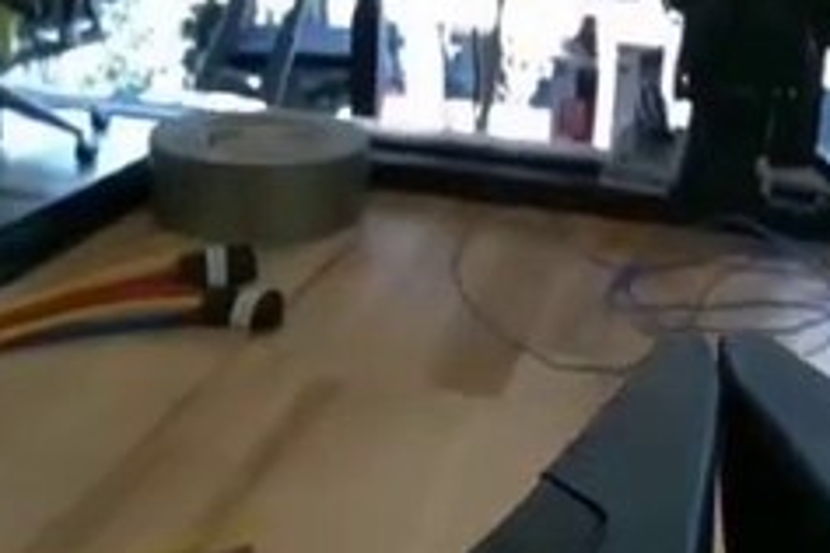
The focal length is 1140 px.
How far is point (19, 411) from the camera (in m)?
0.474
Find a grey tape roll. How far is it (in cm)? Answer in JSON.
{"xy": [260, 173], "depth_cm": 66.8}
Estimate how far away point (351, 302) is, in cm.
60.5
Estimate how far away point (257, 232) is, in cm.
67.7
